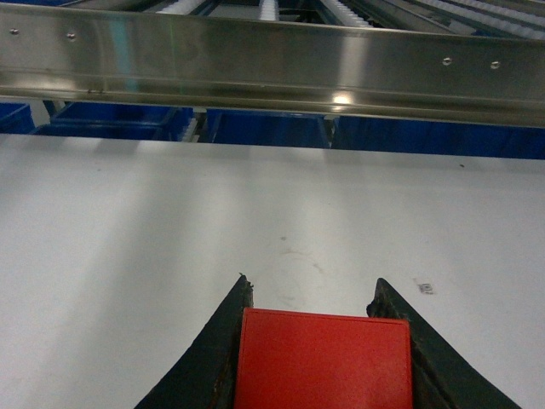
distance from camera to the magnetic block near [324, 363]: 66 millimetres
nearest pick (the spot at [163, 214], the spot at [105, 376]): The spot at [105, 376]
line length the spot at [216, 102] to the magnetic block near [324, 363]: 408 millimetres
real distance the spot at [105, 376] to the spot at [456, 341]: 318 millimetres
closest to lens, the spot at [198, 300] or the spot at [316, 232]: The spot at [198, 300]
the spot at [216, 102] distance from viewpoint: 427 millimetres
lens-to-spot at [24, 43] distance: 369 millimetres
